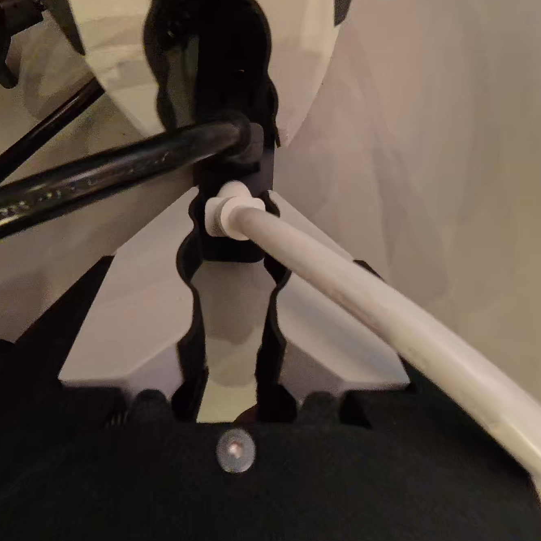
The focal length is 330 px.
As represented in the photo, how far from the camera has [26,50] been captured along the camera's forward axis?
0.491ft

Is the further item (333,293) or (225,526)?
(333,293)

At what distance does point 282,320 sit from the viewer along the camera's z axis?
0.259 ft

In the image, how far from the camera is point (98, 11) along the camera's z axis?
0.281 ft

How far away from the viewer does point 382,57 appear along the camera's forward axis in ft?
0.555

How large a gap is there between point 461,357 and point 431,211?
0.144 m

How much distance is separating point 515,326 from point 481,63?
0.142 meters

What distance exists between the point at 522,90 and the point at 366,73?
8.3 cm

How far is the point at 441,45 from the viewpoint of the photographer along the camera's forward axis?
171mm

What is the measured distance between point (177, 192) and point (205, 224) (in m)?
0.065

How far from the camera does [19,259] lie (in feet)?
0.553

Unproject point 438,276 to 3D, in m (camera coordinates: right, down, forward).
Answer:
(0.089, 0.000, 0.192)

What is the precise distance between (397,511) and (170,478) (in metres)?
0.031

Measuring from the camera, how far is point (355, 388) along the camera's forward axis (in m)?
0.069

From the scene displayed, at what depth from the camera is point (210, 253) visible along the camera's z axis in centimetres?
15.4

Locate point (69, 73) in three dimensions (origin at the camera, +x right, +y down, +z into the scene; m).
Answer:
(-0.111, -0.109, 0.154)

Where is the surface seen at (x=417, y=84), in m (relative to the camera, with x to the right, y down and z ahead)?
(0.078, -0.102, 0.173)

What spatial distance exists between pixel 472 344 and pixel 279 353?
0.164 metres

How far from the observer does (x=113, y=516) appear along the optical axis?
0.151ft
